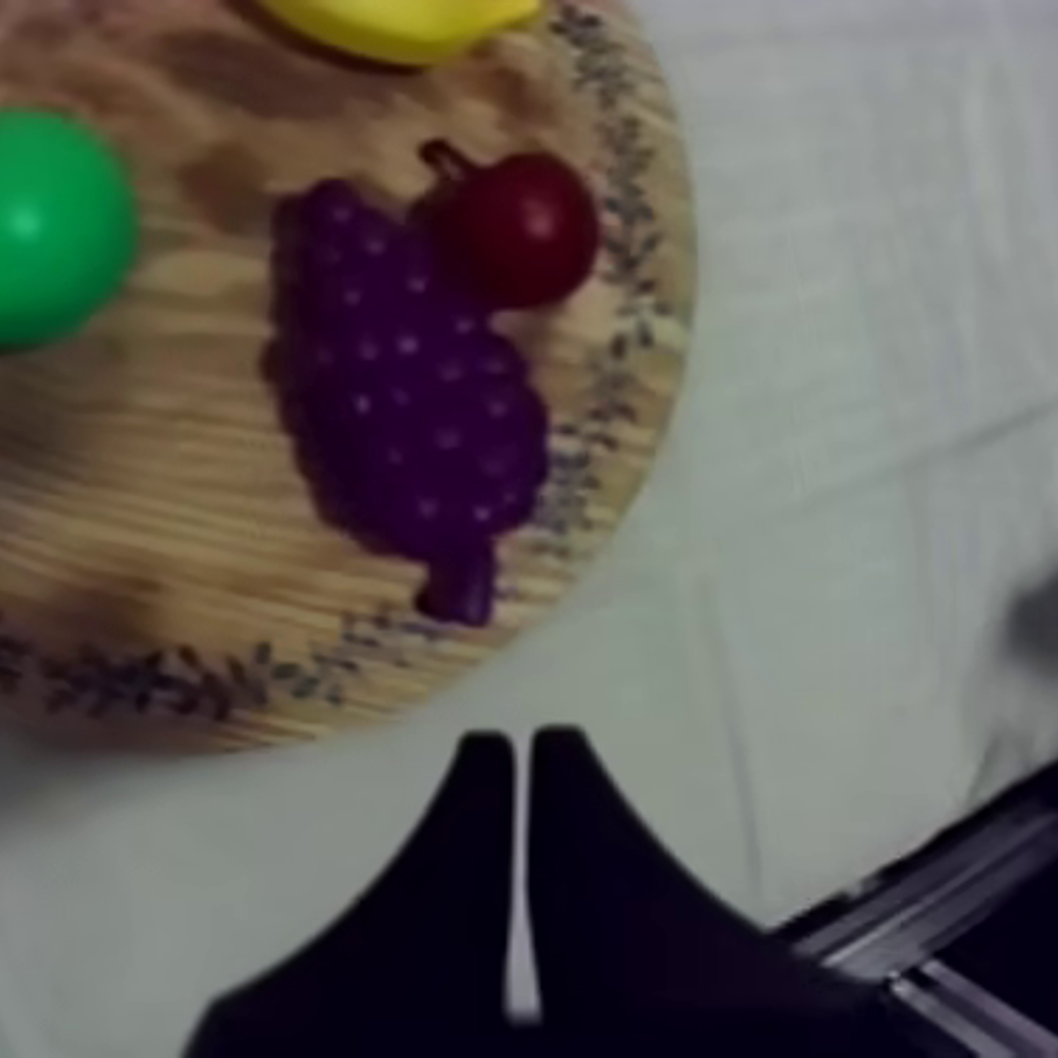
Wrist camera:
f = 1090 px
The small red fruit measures 5.0 centimeters across.
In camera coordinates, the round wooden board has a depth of 32.0 centimeters.
